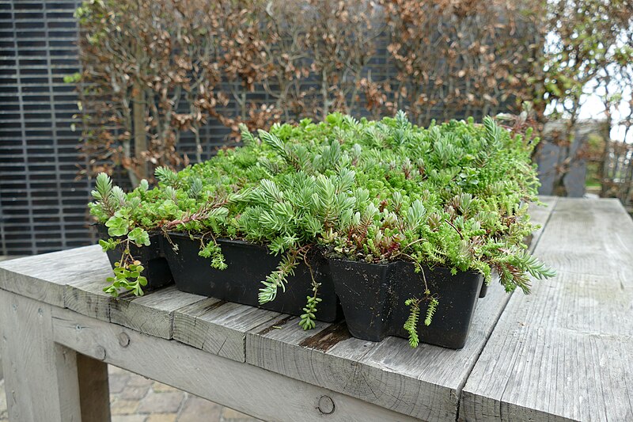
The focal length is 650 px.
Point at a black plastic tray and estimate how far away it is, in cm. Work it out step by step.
Pixel: (248, 275)
Opposite edges: (164, 255), (337, 299)
Apparent span = √((337 - 164)² + (299 - 255)²) = 179 px
Real span ≈ 24.4 cm
Depth = focal length × real span / apparent span = 650 × 24.4 / 179 = 88.6 cm
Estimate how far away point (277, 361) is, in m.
0.807
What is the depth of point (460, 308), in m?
0.769
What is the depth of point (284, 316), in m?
0.879
